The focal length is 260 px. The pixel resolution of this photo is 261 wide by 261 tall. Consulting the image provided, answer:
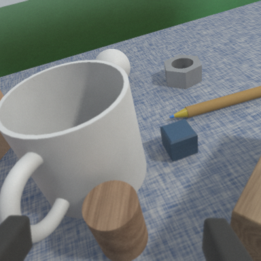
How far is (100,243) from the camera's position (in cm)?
14.6

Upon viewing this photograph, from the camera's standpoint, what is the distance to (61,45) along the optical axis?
226.6cm

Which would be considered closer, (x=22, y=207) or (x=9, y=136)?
(x=9, y=136)

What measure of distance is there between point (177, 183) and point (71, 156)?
8.7cm

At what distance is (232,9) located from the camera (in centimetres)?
43.4

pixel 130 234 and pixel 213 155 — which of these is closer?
pixel 130 234

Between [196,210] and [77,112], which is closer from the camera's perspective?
[196,210]

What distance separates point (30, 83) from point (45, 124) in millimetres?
36

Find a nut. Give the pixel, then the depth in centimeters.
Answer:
(185, 75), 27.0 centimeters

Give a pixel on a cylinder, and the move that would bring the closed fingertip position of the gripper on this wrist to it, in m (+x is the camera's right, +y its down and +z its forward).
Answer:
(116, 220), offset (-0.002, 0.005, 0.030)

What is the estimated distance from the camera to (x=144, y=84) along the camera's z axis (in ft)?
1.00

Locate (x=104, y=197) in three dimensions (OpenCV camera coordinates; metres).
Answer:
(-0.014, 0.038, 0.146)

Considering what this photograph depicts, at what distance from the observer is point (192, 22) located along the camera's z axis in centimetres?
42.4

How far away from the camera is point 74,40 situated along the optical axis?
2.31 metres

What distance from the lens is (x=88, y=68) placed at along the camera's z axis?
0.643 ft

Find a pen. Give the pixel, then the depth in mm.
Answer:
[240,96], 240 mm

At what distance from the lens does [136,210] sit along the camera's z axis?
13.7 cm

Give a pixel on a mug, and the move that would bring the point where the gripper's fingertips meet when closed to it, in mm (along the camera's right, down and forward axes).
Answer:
(72, 148), offset (-25, -32, 35)

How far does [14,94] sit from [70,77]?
0.04m

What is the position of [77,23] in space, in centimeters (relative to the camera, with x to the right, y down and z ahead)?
(-54.1, -110.1, 266.4)

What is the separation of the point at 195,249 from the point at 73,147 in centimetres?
9.4
